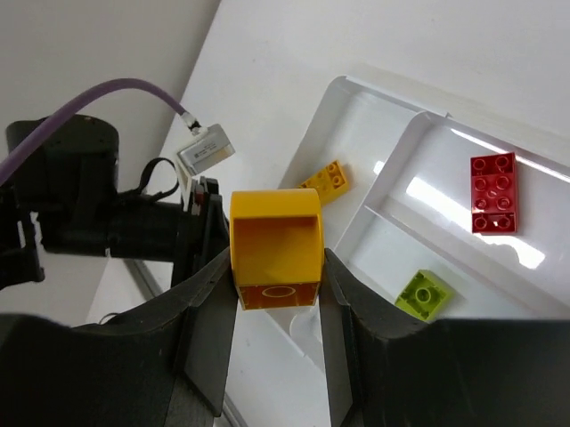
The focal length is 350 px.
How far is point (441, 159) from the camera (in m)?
0.324
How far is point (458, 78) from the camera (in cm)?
32.4
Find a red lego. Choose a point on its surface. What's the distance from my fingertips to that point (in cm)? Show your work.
Where the fingertips would meet: pixel (279, 256), depth: about 14.9 cm
Red lego: pixel (493, 173), depth: about 27.8 cm
Ahead = object depth - fingertip depth = 27.8 - 14.9 = 12.9 cm
Right of the fingertips: about 16.7 cm
Down from the fingertips: about -5.0 cm
Distance = sqrt(ahead^2 + right^2 + down^2) = sqrt(12.9^2 + 16.7^2 + (-5.0)^2) = 21.7 cm
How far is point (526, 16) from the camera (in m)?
0.292
